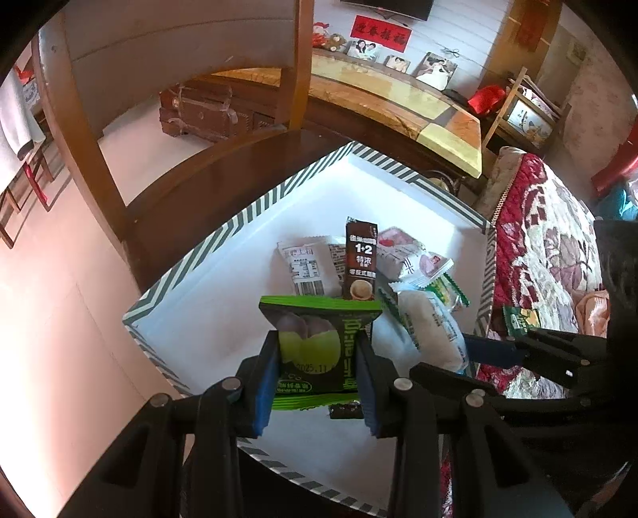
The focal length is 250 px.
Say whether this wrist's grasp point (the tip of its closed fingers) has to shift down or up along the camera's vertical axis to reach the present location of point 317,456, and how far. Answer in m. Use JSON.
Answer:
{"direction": "down", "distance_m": 0.086}

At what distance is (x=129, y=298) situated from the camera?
0.597 metres

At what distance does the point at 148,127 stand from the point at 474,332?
1.763 meters

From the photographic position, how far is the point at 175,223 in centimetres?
21.8

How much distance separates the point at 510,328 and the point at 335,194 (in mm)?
268

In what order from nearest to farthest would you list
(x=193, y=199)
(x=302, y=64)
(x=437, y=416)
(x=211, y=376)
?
(x=437, y=416) < (x=211, y=376) < (x=193, y=199) < (x=302, y=64)

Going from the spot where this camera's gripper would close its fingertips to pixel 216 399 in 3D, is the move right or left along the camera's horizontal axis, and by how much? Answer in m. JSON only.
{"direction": "left", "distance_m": 0.032}

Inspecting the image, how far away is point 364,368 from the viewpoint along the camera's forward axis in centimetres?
9.1

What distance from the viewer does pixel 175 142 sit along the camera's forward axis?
990mm

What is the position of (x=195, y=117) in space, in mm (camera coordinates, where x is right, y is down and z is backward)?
(-529, -689, -817)

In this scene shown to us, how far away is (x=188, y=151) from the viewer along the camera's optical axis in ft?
3.157

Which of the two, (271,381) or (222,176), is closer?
(271,381)

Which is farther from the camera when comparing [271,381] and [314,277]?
[314,277]

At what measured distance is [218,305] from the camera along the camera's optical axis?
176 millimetres

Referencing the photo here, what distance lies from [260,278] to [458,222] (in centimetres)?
25.7

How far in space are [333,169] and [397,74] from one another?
141.3 cm

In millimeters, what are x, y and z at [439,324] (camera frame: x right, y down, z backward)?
(77, 31, -137)

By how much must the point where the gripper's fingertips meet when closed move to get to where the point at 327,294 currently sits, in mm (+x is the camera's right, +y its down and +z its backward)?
(9, -21, -45)

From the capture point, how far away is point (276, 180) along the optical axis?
278mm

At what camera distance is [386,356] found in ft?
0.587

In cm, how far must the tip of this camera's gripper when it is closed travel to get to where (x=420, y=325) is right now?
6.8

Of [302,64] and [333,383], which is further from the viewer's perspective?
[302,64]

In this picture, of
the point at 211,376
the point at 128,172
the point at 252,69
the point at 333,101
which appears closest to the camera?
the point at 211,376

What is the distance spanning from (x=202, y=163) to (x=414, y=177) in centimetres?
27.6

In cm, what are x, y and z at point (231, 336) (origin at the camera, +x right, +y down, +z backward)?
(-6.1, 4.5, -16.7)

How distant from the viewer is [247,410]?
0.069 meters

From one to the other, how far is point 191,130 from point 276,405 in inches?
47.34
